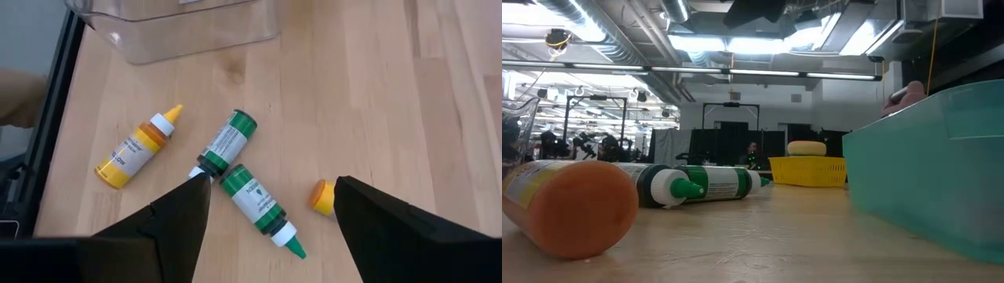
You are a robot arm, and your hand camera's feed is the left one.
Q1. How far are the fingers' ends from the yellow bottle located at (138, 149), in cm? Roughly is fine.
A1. 22

